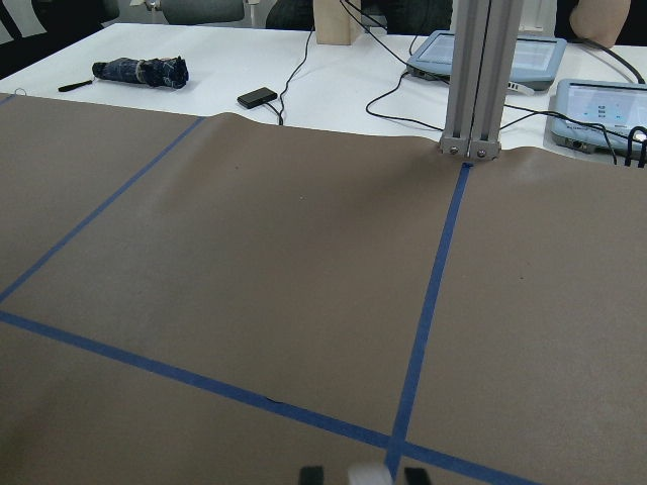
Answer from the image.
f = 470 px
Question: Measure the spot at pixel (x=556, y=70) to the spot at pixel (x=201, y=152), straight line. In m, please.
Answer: 0.716 m.

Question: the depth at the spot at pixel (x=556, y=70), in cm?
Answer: 91.5 cm.

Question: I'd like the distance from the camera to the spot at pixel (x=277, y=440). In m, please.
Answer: 0.333 m.

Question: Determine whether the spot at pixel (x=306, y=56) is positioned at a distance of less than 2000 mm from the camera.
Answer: Yep.

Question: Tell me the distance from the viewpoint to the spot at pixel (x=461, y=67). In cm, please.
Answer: 50.7 cm.

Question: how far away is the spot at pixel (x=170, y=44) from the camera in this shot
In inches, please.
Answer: 51.1 in.

